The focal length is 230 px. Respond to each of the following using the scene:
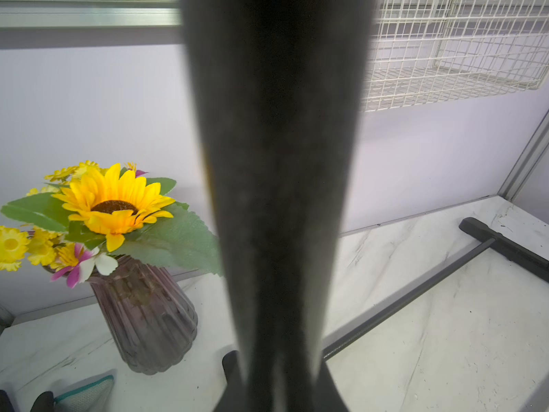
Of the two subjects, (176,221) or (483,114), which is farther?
(483,114)

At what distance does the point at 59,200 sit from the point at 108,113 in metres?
0.179

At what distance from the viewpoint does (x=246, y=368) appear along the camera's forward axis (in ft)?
0.230

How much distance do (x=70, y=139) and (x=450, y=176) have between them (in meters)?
0.739

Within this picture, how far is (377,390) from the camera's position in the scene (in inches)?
12.05

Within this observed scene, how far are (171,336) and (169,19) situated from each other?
36.3 centimetres

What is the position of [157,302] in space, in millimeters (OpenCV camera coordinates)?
(-145, 112, 295)

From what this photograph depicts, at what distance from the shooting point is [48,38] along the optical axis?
0.246m

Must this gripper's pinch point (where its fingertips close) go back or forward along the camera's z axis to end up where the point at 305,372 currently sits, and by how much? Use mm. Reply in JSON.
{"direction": "back", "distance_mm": 28}

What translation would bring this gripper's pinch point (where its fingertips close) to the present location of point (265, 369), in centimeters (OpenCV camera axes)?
(-0.6, -0.5, -2.8)

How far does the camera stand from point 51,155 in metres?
0.311

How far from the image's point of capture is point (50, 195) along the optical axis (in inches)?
6.61

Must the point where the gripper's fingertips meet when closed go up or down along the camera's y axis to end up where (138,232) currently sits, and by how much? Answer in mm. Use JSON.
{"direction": "up", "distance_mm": 29}

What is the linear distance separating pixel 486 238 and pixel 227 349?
56.5 cm

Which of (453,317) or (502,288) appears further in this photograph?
(502,288)

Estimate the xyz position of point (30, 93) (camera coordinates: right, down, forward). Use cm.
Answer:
(-27.6, -12.0, 27.0)

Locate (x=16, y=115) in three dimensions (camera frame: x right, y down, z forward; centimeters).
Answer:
(-30.0, -9.9, 27.9)

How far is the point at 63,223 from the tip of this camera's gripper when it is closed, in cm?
16.8

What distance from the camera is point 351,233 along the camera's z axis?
20.77 inches

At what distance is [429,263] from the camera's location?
456mm

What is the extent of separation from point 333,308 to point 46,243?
1.221ft

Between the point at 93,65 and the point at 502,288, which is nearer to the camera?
the point at 93,65

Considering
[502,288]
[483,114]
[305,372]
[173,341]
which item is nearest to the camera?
[305,372]

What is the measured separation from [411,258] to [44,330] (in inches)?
26.12

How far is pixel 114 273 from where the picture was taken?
23.5cm

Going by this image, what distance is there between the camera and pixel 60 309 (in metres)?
0.420

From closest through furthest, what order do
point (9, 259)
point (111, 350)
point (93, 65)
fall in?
point (9, 259)
point (93, 65)
point (111, 350)
